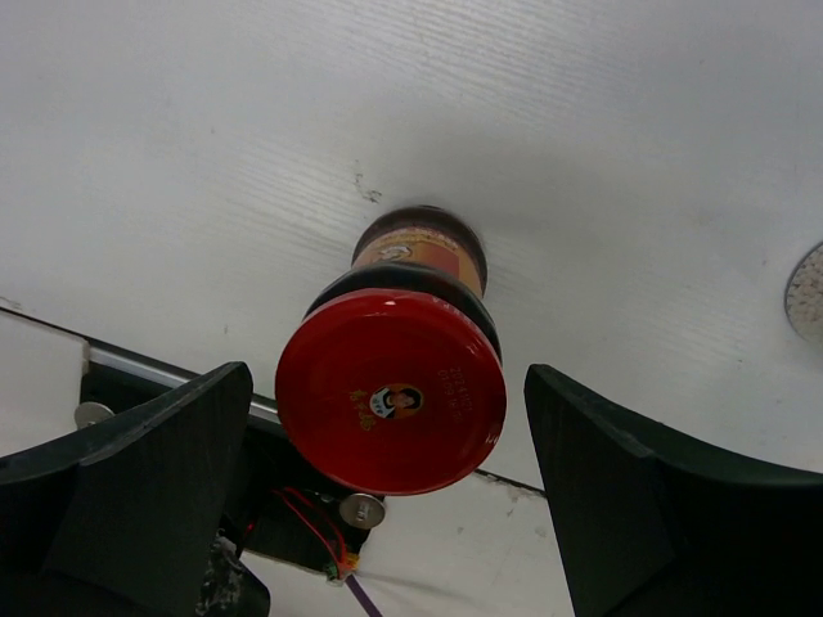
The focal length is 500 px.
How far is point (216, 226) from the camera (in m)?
0.263
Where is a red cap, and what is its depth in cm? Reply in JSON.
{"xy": [390, 388], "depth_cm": 13.6}
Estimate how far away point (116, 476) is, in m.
0.081
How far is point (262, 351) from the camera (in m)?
0.291
